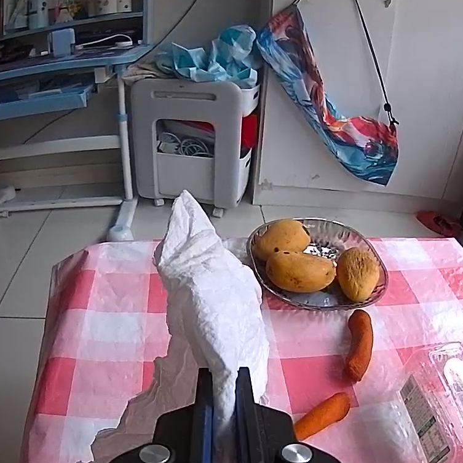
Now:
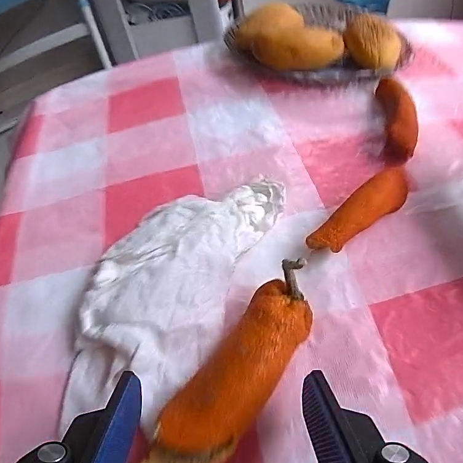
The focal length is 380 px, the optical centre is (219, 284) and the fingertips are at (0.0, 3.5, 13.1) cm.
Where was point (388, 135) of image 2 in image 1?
[347, 365]
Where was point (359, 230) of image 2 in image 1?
[309, 435]
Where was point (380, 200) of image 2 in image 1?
[327, 417]
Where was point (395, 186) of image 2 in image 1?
[340, 407]
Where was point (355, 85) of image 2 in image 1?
[335, 312]
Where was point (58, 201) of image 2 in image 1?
[106, 361]
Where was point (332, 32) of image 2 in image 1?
[329, 259]
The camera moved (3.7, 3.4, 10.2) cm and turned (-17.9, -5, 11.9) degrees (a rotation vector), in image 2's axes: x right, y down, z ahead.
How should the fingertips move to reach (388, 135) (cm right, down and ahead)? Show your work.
In image 1: (347, 365)
Lens distortion: too large to triangulate
Depth by eye ≈ 19.0 cm
Right of the camera ≈ 9.7 cm
Down from the camera ≈ -8.5 cm
From the fingertips = (right, down, depth) − fingertips = (9.7, -8.5, 19.0) − (0.0, 3.5, 13.1) = (9.7, -12.0, 5.9) cm
Between the fingers? no
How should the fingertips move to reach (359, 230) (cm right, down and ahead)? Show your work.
In image 1: (309, 435)
Lens distortion: too large to triangulate
Depth by eye ≈ 16.3 cm
Right of the camera ≈ 6.4 cm
Down from the camera ≈ -2.4 cm
From the fingertips = (right, down, depth) − fingertips = (6.4, -2.4, 16.3) − (0.0, 3.5, 13.1) = (6.4, -5.9, 3.2) cm
Between the fingers? no
